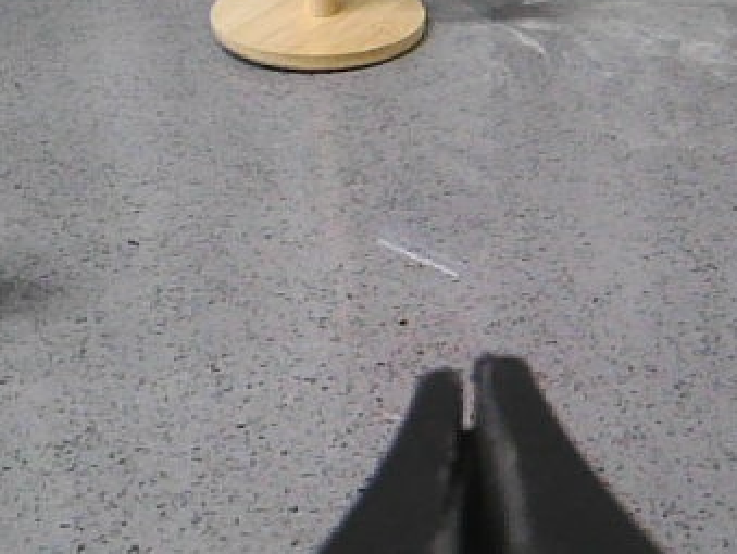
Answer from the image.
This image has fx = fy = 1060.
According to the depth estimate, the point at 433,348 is 374 millimeters from the camera.
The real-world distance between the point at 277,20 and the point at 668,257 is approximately 292 millimeters.
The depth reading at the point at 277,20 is 604 millimeters.
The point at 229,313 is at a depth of 398 millimeters.
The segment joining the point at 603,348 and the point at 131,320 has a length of 168 millimeters.
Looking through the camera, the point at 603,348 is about 368 millimeters away.
